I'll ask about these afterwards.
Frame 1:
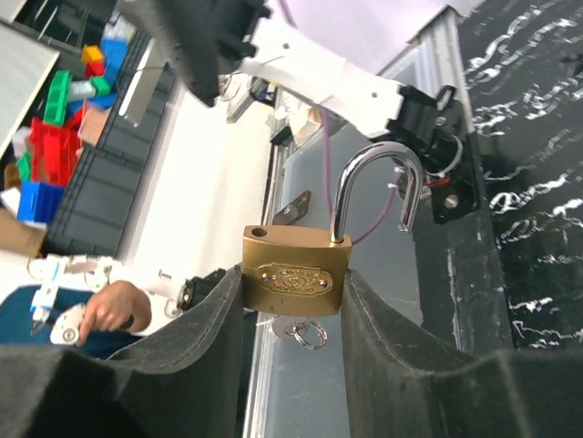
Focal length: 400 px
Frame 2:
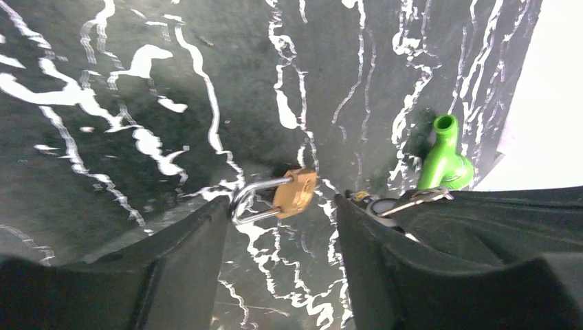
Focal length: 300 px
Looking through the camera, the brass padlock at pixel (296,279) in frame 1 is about 0.14 m away.
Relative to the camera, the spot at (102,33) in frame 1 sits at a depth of 3.01 m.
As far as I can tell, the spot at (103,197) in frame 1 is 2.21 m from the camera.
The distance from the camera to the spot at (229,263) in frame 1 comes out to 2.52 m.
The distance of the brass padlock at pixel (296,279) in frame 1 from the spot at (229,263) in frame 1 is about 2.43 m.
